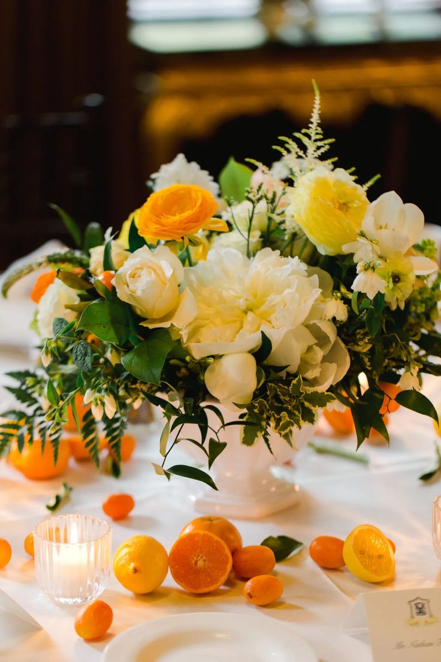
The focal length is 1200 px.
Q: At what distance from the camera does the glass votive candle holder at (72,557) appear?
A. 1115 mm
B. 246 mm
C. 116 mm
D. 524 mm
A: A
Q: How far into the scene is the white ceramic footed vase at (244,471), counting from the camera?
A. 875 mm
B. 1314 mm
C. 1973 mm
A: B
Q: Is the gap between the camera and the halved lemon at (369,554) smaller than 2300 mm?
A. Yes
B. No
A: A
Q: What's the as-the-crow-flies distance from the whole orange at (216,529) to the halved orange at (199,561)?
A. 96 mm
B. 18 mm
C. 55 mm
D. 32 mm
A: C
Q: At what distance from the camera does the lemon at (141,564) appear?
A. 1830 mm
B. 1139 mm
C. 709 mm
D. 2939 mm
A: B
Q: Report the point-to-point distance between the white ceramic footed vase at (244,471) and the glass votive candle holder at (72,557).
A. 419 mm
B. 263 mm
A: B
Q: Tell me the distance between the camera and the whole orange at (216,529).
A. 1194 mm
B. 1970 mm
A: A
